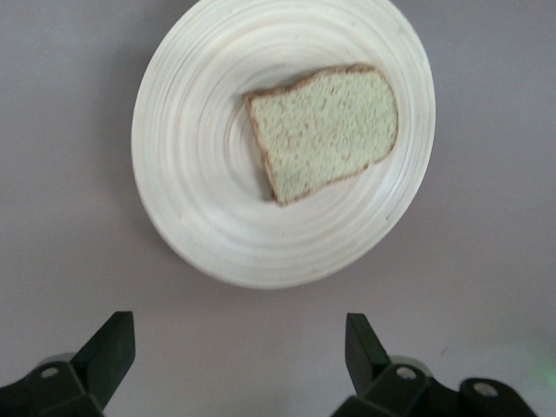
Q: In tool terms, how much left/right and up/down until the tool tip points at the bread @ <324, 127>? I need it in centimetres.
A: Right: 7.2 centimeters, up: 11.5 centimeters
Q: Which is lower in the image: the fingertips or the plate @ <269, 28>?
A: The fingertips
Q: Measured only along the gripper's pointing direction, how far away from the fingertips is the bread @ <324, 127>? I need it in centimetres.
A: About 20.1 centimeters
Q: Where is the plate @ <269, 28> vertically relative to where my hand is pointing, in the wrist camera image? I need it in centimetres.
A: Up: 19.8 centimeters
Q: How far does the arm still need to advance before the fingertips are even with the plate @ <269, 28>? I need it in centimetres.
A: About 16.7 centimeters
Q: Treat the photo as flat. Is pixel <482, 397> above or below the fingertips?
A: Below
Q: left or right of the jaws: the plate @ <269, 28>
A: Right
